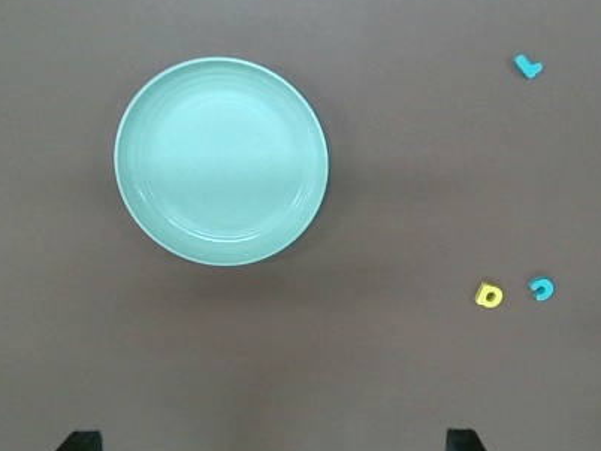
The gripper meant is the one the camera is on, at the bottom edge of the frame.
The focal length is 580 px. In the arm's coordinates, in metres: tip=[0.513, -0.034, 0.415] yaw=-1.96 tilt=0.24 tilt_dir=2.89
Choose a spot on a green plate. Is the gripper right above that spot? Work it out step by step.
Green plate: at (220, 142)
Where the gripper would land: (285, 149)
Offset right in the image: about -0.062 m
Offset up in the image: about 0.008 m
Image right, in the arm's axes = (cos(yaw), sin(yaw)) = (cos(-1.96), sin(-1.96)) = (-0.379, -0.925)
Image up, in the arm's axes = (-sin(yaw), cos(yaw)) = (0.925, -0.379)
Move = offset right * image right + offset up * image up = -0.062 * (-0.379, -0.925) + 0.008 * (0.925, -0.379) = (0.031, 0.054) m
Target = tip + move = (0.513, -0.034) + (0.031, 0.054) = (0.544, 0.020) m
Distance to move = sqrt(0.031^2 + 0.054^2) = 0.062 m
Lined up (within 0.02 m)? 0.062 >= 0.02, so no
